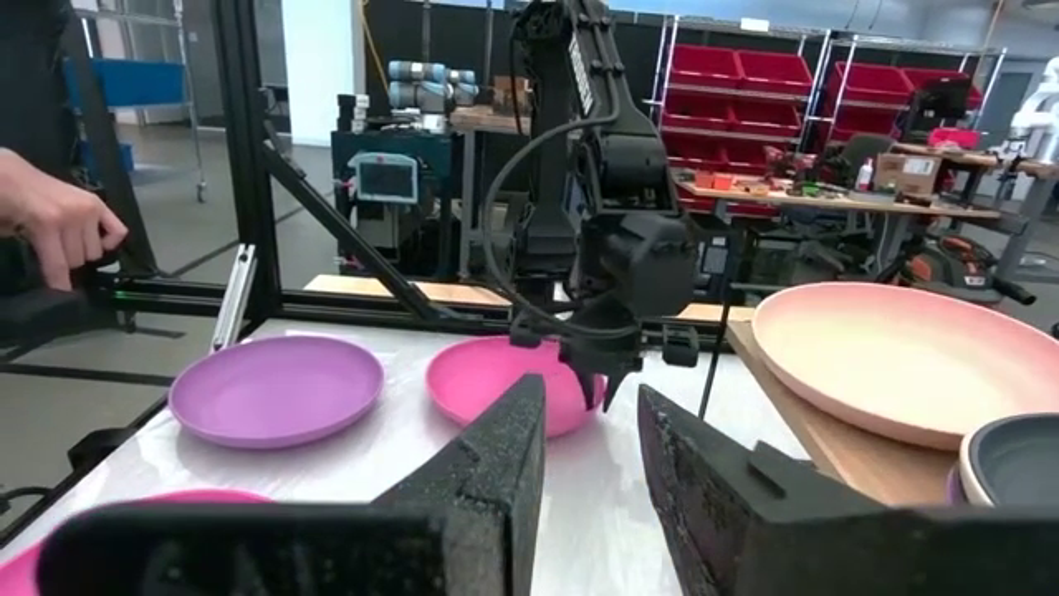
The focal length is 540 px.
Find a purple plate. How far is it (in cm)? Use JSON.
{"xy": [282, 389], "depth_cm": 54.4}
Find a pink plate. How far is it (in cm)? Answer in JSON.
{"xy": [910, 361], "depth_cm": 39.6}
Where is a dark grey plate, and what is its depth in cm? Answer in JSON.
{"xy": [1013, 452], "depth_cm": 23.6}
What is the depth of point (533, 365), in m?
0.62
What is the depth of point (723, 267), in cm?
281.1
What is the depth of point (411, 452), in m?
0.48
